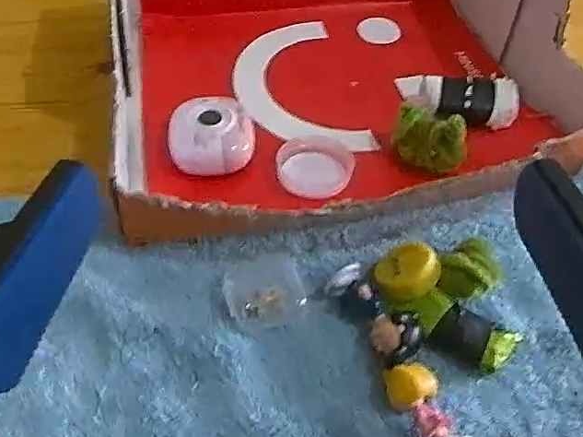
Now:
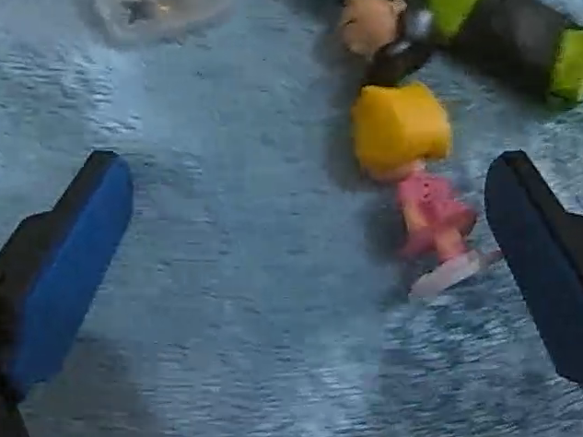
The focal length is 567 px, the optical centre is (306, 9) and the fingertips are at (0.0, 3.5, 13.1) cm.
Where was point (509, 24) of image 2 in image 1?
[460, 330]
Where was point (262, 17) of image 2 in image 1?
[324, 322]
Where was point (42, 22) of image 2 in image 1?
[193, 314]
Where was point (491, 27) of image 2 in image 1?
[450, 331]
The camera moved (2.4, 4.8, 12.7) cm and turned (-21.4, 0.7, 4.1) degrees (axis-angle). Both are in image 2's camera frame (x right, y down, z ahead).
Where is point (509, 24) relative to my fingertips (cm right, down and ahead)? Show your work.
Match in image 1: (460, 330)
Lens distortion: too large to triangulate
Depth ≈ 14.0 cm
Right of the camera ≈ 5.3 cm
Down from the camera ≈ 0.4 cm
From the fingertips = (right, down, depth) - fingertips = (5.3, 0.4, 14.0) - (0.0, 3.5, 13.1) = (5.3, -3.1, 0.9) cm
Between the fingers? no
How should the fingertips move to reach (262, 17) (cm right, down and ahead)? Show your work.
Match in image 1: (324, 322)
Lens distortion: too large to triangulate
Depth ≈ 14.9 cm
Right of the camera = (x - centre x) * depth / focal length = (262 - 306) * 14.9 / 567 = -1.2 cm
Down from the camera = (y - centre y) * depth / focal length = (17 - 9) * 14.9 / 567 = 0.2 cm
From the fingertips = (right, down, depth) - fingertips = (-1.2, 0.2, 14.9) - (0.0, 3.5, 13.1) = (-1.2, -3.3, 1.8) cm
Between the fingers? no
